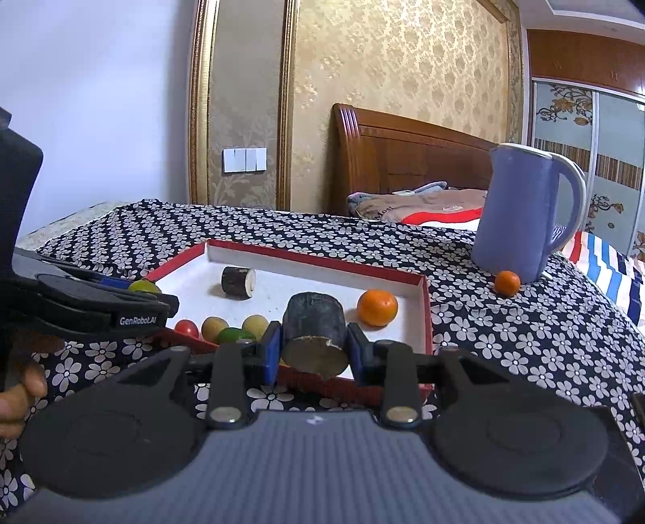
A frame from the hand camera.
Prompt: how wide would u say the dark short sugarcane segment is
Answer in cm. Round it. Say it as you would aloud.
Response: Three centimetres.

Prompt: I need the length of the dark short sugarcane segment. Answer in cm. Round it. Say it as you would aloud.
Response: Four centimetres.

